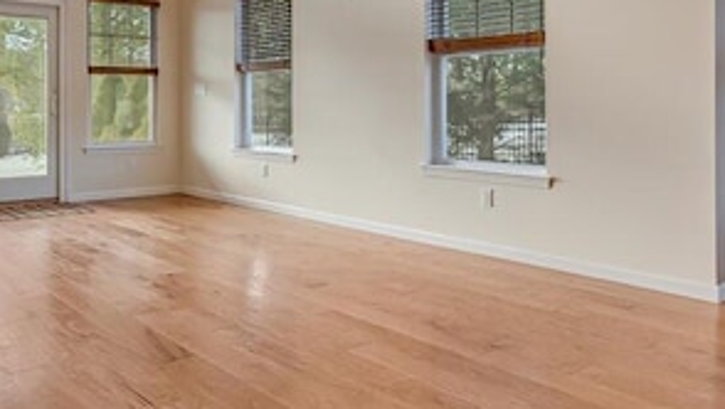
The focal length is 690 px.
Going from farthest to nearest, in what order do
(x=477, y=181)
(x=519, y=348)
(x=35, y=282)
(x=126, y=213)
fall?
(x=126, y=213) → (x=477, y=181) → (x=35, y=282) → (x=519, y=348)

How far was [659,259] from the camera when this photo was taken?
152 inches

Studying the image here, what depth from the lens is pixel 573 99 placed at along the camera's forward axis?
407 centimetres

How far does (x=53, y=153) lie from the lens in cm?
635

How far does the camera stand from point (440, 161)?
486 cm

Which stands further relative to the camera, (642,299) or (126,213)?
(126,213)

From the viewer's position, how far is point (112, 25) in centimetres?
658

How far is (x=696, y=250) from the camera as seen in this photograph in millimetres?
3720

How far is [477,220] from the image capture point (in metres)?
4.58

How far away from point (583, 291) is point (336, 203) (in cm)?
222

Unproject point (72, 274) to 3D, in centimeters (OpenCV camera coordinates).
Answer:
(-166, 40, 379)

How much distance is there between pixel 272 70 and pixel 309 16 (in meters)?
0.76

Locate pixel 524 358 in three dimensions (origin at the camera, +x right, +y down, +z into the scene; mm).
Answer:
(593, 570, 2807)

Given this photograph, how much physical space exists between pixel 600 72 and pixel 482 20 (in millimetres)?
868

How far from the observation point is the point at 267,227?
210 inches

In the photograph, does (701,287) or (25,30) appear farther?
(25,30)

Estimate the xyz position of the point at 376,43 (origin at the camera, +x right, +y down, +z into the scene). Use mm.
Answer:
(82, -1204, 5016)

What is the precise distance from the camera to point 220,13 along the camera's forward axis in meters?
6.49

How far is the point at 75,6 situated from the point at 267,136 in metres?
2.32

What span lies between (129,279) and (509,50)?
8.83 ft

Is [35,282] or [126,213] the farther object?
[126,213]

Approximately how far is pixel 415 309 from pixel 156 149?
4494 millimetres

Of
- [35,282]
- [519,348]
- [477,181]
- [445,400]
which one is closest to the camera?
[445,400]
